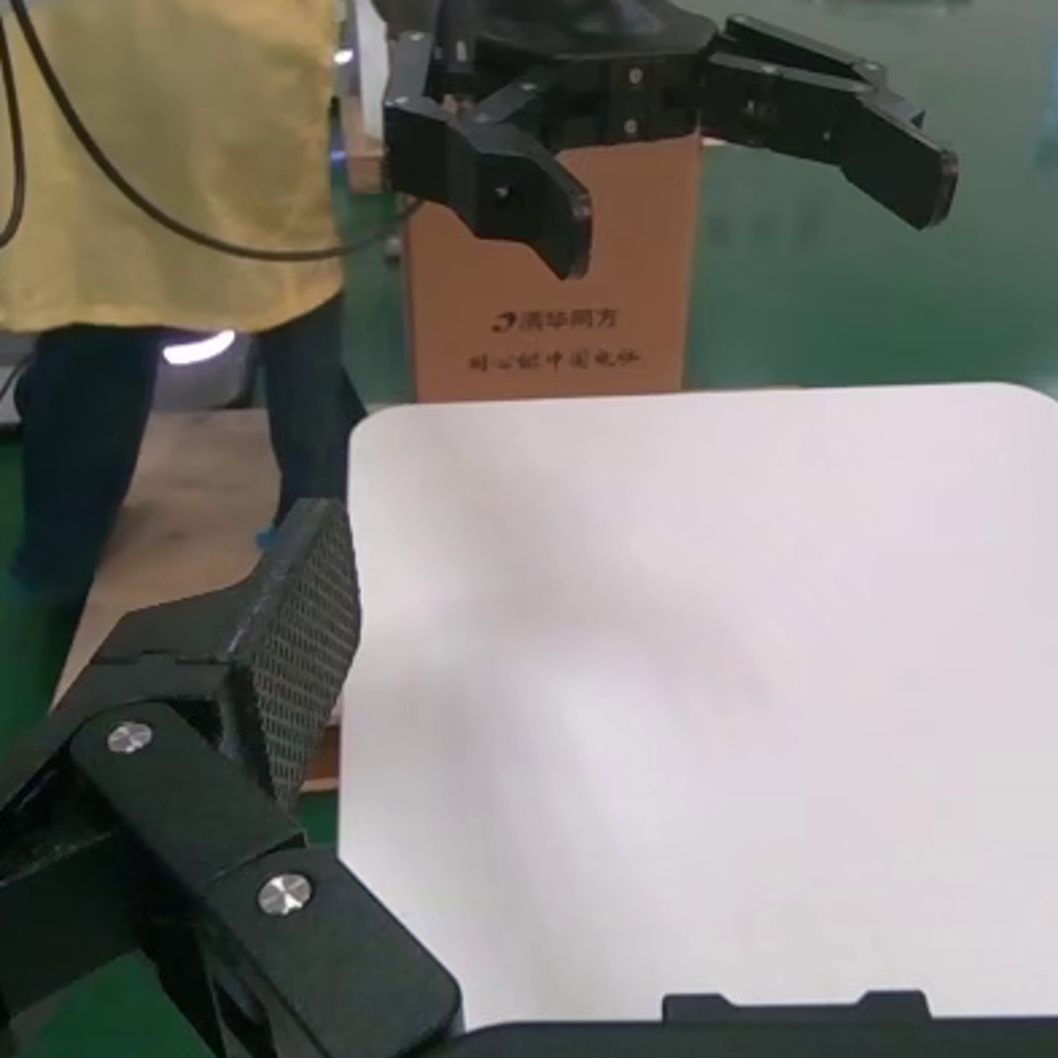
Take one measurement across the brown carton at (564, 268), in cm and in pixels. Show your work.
Real size ≈ 39.8 cm
Opposite edges: (404, 276), (692, 263)
Size in pixels = √((692 − 404)² + (276 − 263)²) = 288 px
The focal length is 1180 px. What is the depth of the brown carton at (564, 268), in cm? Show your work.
Depth = focal length × real size ÷ size in pixels = 1180 × 39.8 ÷ 288 = 163.1 cm
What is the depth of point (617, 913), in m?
0.54
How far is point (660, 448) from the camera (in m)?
0.86
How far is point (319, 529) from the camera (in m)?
0.14
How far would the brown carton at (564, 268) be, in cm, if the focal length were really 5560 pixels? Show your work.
Depth = focal length × real size ÷ size in pixels = 5560 × 39.8 ÷ 288 = 768.4 cm
